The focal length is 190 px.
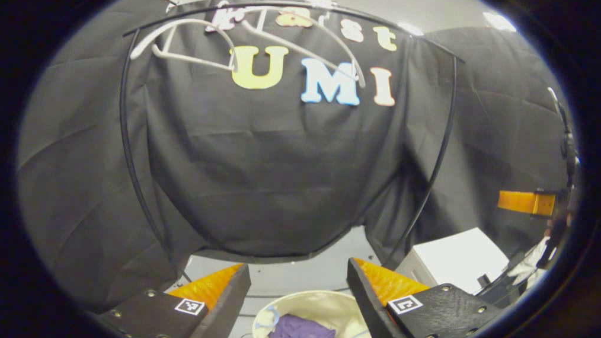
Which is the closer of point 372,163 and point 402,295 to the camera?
point 402,295

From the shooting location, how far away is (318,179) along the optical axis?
1090 mm

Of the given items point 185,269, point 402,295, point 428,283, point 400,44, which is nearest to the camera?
point 402,295

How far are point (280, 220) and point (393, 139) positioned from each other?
963 millimetres

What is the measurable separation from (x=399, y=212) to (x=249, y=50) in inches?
59.93

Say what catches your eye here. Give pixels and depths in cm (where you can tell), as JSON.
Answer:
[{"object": "floor", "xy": [299, 277], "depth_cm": 92.8}, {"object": "white cabinet", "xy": [456, 260]}, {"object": "purple clothes", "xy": [301, 332]}]

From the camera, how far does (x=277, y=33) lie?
33.54 inches

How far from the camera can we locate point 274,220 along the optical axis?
1.067 metres

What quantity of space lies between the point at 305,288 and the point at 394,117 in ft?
4.389

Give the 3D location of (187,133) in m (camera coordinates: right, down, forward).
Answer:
(-0.587, -0.212, 0.847)

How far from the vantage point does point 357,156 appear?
3.733 ft

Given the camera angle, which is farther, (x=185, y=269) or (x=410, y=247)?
(x=410, y=247)

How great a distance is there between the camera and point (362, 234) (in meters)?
1.357

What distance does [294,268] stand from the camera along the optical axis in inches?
39.11

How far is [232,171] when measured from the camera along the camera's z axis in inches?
37.42

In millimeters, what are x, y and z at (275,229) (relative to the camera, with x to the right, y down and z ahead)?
(-147, 413, 1086)

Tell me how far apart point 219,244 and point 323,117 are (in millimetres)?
1088

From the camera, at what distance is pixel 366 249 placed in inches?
46.90
